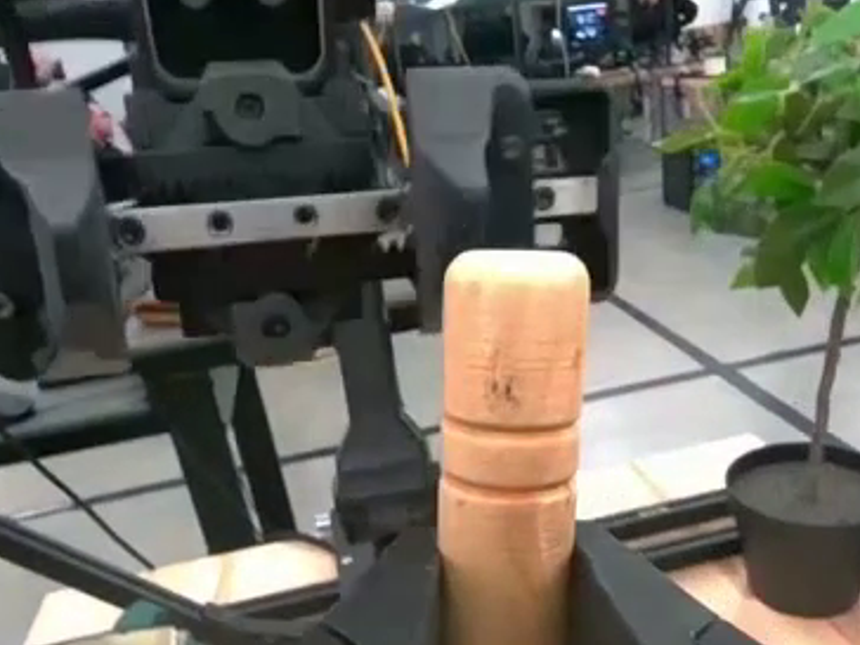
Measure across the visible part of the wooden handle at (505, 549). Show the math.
True size ~ 1.6 cm
Opposite edges: (441, 548), (571, 551)
Size in the image = sqrt((571 - 441)**2 + (551 - 548)**2) = 130 px
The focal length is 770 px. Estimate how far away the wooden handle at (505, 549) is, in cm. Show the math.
Distance from the camera = focal length * true size / size in the image = 770 * 1.6 / 130 = 9.5 cm
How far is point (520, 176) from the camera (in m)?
0.170
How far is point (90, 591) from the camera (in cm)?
56.3
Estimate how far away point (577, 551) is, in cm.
9.5
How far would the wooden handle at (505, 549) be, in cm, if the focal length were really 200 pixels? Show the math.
Distance from the camera = focal length * true size / size in the image = 200 * 1.6 / 130 = 2.5 cm
